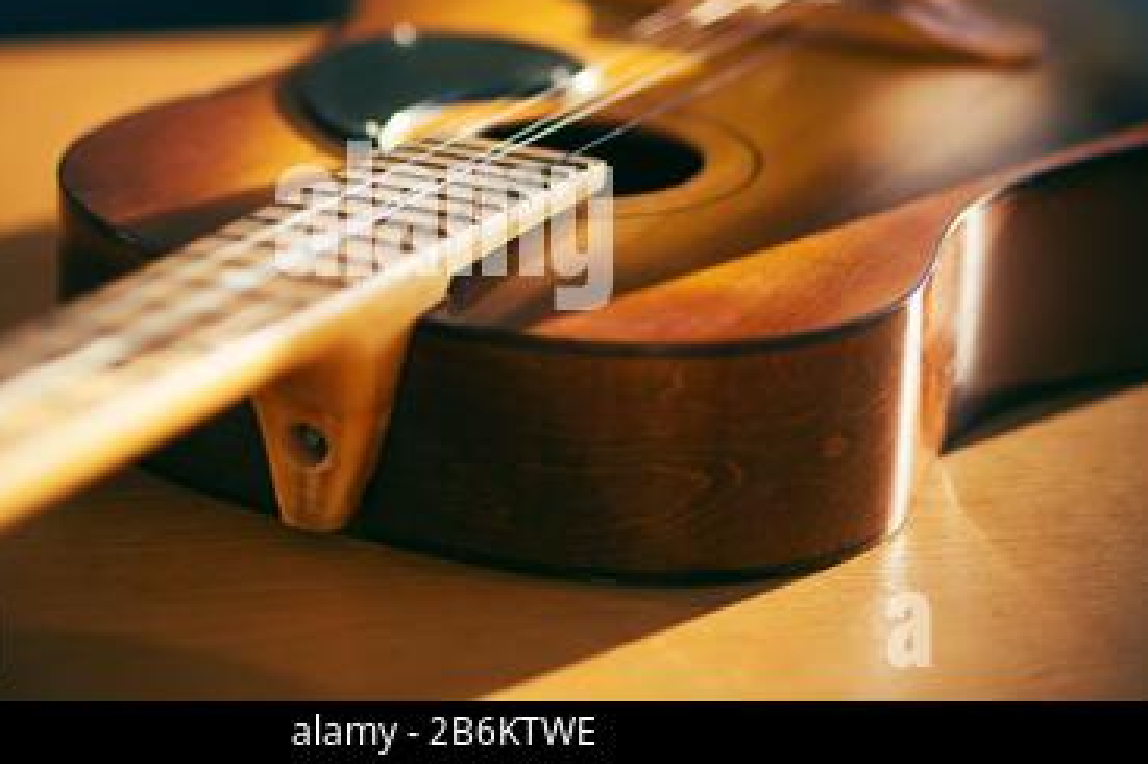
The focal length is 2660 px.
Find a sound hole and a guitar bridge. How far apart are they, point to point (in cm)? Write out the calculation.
Sound hole: at (627, 154), depth ≈ 85.2 cm
Guitar bridge: at (796, 10), depth ≈ 97.6 cm
Offset across the image ≈ 9.1 cm
Depth offset = 97.6 − 85.2 = 12.4 cm
Total distance = √(offset across the image² + depth offset²) = √(9.1² + 12.4²) = 15.4 cm
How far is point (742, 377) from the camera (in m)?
0.694
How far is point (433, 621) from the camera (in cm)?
70.1
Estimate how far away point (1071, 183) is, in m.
0.823
